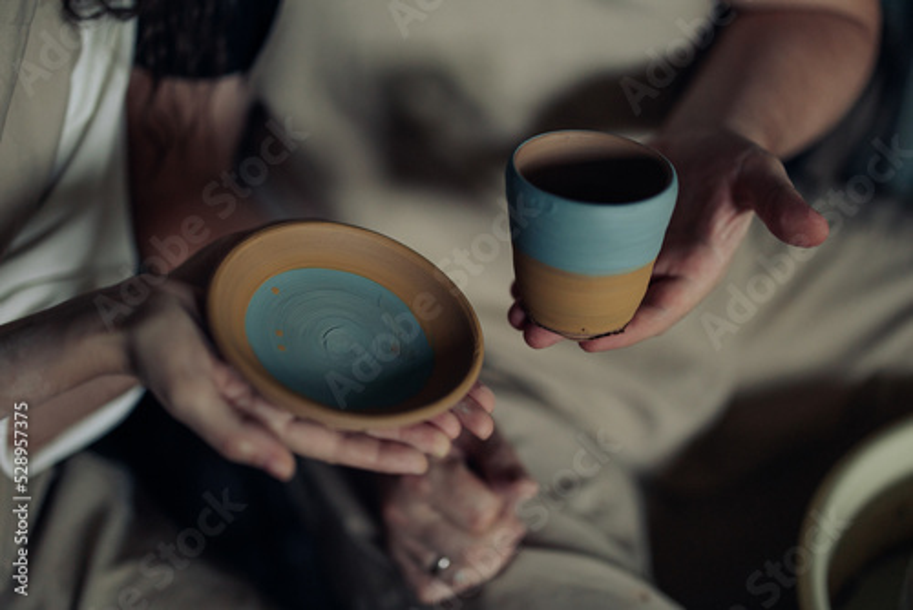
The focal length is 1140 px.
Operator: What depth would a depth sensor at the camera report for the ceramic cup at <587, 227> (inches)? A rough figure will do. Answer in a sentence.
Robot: The ceramic cup at <587, 227> sits about 21 inches away.
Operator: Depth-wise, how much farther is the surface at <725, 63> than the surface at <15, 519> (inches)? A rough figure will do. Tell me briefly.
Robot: 5 inches behind.
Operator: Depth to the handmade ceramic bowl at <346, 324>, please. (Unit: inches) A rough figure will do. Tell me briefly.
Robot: Roughly 22 inches from the viewpoint.
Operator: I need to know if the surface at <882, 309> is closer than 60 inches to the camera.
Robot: yes
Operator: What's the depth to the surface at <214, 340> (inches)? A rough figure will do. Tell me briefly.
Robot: Looks like 20 inches.
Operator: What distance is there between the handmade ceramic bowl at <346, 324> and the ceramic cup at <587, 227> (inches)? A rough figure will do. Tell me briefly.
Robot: Somewhere around 5 inches.
